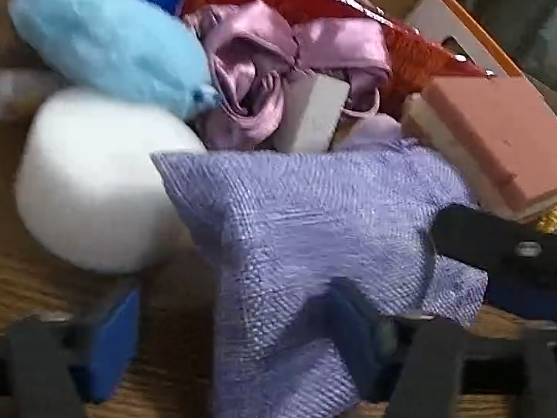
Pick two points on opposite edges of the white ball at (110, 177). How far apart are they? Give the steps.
Physical size: about 5.5 cm
Opposite edges: (90, 270), (127, 103)
Size in the image = sqrt((127 - 90)^2 + (270 - 103)^2) = 171 px
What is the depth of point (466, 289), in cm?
19.9
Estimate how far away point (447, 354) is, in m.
0.09
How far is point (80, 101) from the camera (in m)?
0.18
